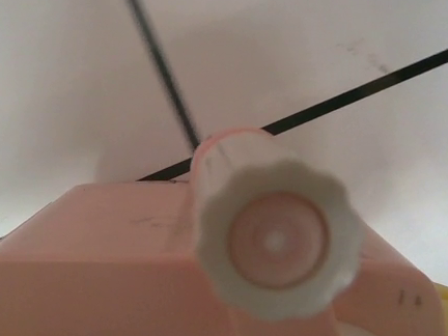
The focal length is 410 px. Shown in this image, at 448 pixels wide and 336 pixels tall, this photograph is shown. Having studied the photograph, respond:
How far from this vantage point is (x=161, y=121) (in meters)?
0.129

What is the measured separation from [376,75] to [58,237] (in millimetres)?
106

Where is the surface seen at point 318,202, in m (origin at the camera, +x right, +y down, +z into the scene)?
(0.011, 0.004, 0.048)

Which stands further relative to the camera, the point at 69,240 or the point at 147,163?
the point at 147,163

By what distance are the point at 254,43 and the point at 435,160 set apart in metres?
0.068

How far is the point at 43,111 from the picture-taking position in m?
0.127

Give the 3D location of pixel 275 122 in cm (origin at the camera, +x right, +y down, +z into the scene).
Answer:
(1.6, -1.4, 13.1)

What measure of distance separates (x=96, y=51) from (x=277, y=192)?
98 mm

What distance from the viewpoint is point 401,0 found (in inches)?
4.97

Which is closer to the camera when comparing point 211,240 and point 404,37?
point 211,240

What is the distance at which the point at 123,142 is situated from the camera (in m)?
0.130

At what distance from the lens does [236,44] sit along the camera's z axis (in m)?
0.126

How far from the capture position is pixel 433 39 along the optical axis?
0.129 metres

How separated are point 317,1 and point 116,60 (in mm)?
64

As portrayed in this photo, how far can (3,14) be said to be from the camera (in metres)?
0.121

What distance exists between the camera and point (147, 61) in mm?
126

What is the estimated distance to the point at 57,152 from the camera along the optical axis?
12.9 centimetres

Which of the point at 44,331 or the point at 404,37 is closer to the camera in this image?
the point at 44,331

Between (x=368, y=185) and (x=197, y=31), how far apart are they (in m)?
0.073

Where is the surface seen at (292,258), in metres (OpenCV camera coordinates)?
(0.008, 0.011, 0.049)

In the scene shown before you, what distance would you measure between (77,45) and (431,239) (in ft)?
0.424
